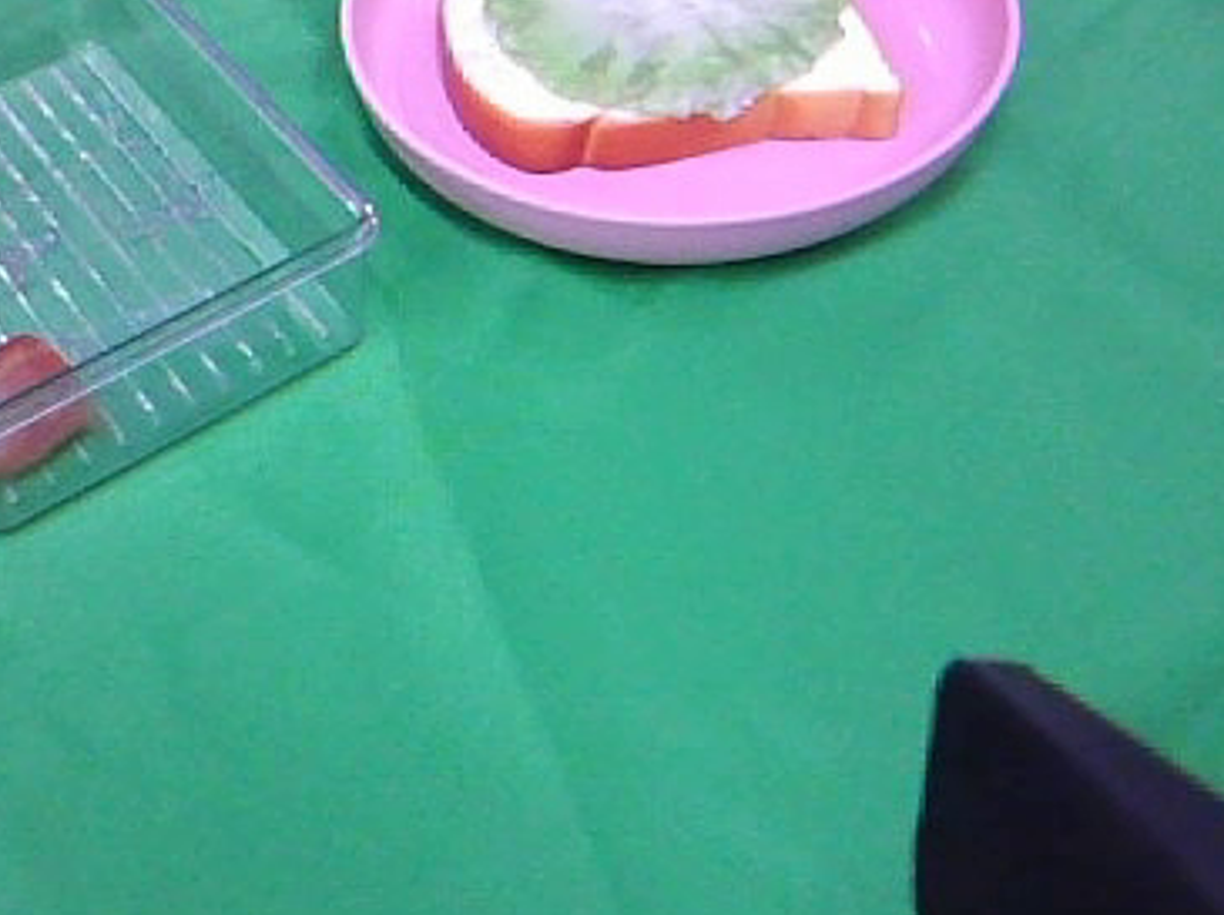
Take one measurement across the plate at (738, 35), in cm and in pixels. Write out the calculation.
True size ≈ 20.7 cm
Edges: (343, 35), (1017, 35)
Size in the image = 1017 − 343 = 674 px
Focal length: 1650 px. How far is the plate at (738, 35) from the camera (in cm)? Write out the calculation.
Distance = focal length × true size ÷ size in the image = 1650 × 20.7 ÷ 674 = 50.7 cm
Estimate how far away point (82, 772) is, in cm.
39.6
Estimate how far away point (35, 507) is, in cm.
44.2
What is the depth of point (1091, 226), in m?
0.491
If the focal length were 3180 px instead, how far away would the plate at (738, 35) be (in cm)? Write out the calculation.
Distance = focal length × true size ÷ size in the image = 3180 × 20.7 ÷ 674 = 97.7 cm
